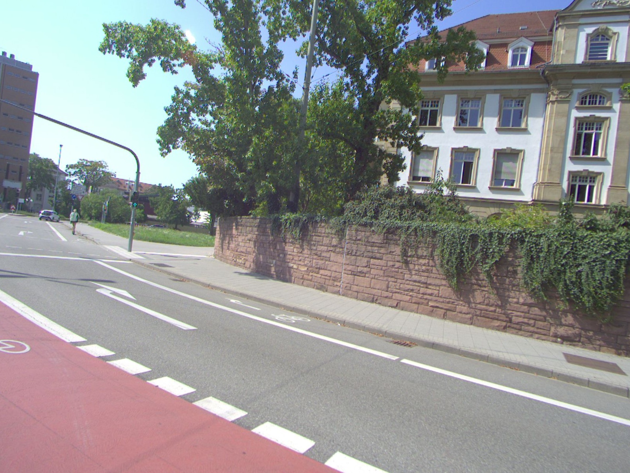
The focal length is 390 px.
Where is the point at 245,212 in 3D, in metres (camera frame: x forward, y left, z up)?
(21.34, 3.86, 1.29)

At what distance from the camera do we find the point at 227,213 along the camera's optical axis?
20814mm

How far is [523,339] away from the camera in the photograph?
890 centimetres

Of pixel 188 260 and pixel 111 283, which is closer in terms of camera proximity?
pixel 111 283

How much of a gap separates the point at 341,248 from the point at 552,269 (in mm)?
5925

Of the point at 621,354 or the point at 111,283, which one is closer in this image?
the point at 621,354

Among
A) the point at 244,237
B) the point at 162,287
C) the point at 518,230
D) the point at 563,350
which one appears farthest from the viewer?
the point at 244,237

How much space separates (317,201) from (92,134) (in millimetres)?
35755

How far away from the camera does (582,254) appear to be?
8.85 m

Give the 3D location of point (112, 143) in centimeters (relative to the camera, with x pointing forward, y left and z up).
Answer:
(1935, 1019, 451)

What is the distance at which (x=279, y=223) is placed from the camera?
15.2 meters

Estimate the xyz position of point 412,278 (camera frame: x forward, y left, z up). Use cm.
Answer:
(1110, -277, -115)

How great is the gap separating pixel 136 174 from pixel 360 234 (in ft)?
46.4

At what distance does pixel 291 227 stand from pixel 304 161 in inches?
118

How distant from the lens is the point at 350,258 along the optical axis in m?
12.5

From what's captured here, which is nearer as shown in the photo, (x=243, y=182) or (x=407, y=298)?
(x=407, y=298)

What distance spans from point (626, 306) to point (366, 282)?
619cm

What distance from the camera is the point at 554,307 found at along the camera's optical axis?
9.17 m

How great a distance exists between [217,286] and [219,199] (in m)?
9.29

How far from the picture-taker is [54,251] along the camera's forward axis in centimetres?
1528

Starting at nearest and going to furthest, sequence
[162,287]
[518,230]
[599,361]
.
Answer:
[599,361] → [518,230] → [162,287]

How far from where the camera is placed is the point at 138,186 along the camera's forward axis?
20716 mm

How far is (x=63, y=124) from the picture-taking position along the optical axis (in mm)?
17283
